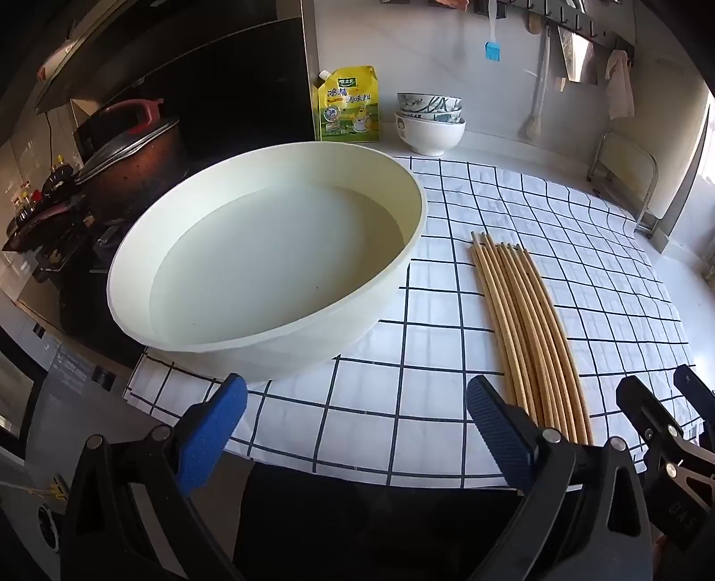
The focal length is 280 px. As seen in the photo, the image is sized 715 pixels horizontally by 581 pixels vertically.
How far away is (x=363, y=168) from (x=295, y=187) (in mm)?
96

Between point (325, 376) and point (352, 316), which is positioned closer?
point (352, 316)

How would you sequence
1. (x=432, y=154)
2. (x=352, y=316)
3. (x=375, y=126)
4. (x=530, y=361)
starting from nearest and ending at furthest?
(x=352, y=316)
(x=530, y=361)
(x=432, y=154)
(x=375, y=126)

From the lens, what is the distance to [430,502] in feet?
0.423

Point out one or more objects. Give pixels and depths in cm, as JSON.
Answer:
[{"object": "basin", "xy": [268, 255], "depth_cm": 24.4}, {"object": "chopsticks", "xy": [532, 339], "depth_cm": 18.9}]

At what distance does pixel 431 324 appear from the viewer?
0.216m

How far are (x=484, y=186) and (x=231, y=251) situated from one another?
0.364m

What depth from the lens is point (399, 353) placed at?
0.200 m

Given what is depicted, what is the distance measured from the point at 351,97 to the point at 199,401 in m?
0.579

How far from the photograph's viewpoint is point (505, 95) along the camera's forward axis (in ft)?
1.284

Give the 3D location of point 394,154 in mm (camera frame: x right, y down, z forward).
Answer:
(70, -270, 454)

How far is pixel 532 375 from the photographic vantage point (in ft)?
0.573

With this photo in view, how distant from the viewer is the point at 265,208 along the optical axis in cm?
29.8

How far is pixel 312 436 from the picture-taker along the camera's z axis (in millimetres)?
160

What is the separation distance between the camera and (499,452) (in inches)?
2.82

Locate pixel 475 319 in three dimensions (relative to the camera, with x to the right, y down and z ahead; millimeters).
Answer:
(100, 16, 216)

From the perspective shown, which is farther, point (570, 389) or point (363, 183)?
point (363, 183)

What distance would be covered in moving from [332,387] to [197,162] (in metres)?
0.645
